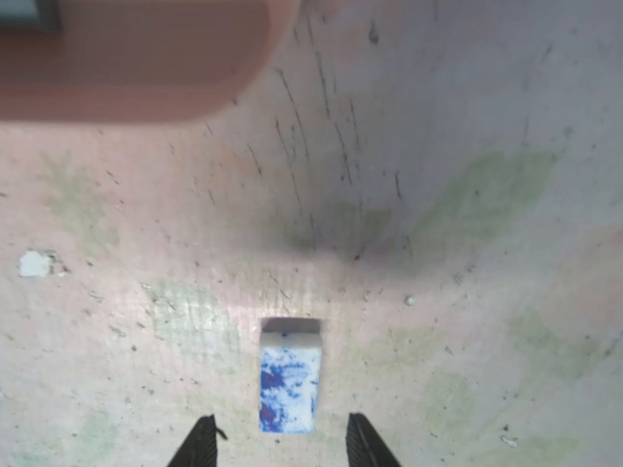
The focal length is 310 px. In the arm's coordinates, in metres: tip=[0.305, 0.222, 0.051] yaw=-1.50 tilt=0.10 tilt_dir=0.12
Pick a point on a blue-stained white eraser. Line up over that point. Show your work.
Blue-stained white eraser: at (290, 350)
Where the gripper would land: (275, 357)
Error right in the picture ≈ 0.006 m
Error up in the picture ≈ 0.004 m
Picture right, in the arm's axes = (cos(yaw), sin(yaw)) = (cos(-1.50), sin(-1.50)) = (0.071, -0.997)
Picture up, in the arm's axes = (-sin(yaw), cos(yaw)) = (0.997, 0.071)
Move = error right · picture right + error up · picture up = 0.006 · (0.071, -0.997) + 0.004 · (0.997, 0.071) = (0.004, -0.006) m
New position = tip + move = (0.305, 0.222) + (0.004, -0.006) = (0.309, 0.216) m
Length of the move = √(0.004² + (-0.006)²) = 0.007 m
Lined up to begin with (within 0.02 m)? 0.007 < 0.02, so yes
